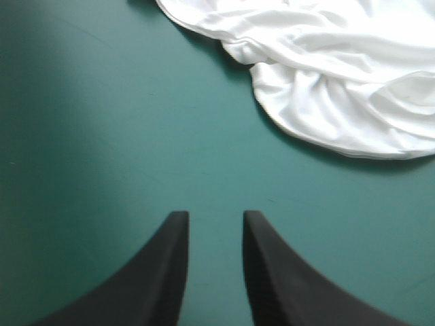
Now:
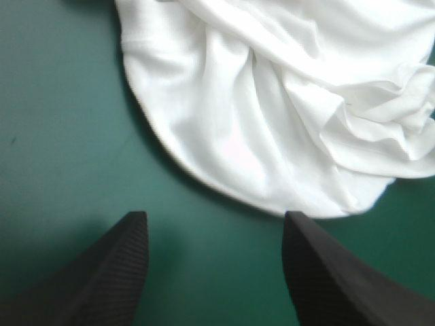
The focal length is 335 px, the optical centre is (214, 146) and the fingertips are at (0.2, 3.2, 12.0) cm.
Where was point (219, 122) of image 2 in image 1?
[301, 104]
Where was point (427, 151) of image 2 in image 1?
out of view
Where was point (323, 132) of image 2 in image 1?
[374, 106]
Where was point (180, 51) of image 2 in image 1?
[282, 83]
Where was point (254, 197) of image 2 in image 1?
[326, 140]
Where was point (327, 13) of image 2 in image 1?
[373, 50]
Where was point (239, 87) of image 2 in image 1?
[316, 92]
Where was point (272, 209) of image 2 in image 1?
[341, 148]
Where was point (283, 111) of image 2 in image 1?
[348, 101]
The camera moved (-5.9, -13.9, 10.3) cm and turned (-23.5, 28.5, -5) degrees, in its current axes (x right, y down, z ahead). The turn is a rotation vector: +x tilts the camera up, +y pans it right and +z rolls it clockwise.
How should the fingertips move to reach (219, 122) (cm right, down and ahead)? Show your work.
Same point in image 1: (301, 104)
Lens distortion: small
Corrected for the turn = (301, 104) rotated by (23.5, -28.5, 5) degrees = (139, -53)
Disparity in y = -53 - 122 = -175 px
Pixels from centre = -53 - 146 = -199 px
Depth = (focal length * move down - pixels from centre * move ahead) / disparity = (335 * (-13.9) - (-199) * 10.3) / (-175) = (-4656.5 - (-2049.7)) / (-175) = -2606.8 / (-175) = 14.9 cm
Right of the camera = (x - centre x) * depth / focal length = (219 - 214) * 14.9 / 335 = 0.2 cm
Down from the camera = (y - centre y) * depth / focal length = (122 - 146) * 14.9 / 335 = -1.1 cm
Offset = (right, down, depth) - fingertips = (0.2, -1.1, 14.9) - (0.2, 3.2, 12.0) = (0.0, -4.3, 2.9) cm
Is that point where the fingertips would close? no
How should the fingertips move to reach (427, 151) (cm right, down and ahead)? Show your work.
Same point in image 1: out of view, so can't triangulate
Estimated depth ≈ 21.9 cm
Right of the camera ≈ 13.7 cm
Down from the camera ≈ 0.3 cm
Offset = (right, down, depth) - fingertips = (13.7, 0.3, 21.9) - (0.2, 3.2, 12.0) = (13.5, -2.9, 9.9) cm
Is that point where the fingertips would close? no
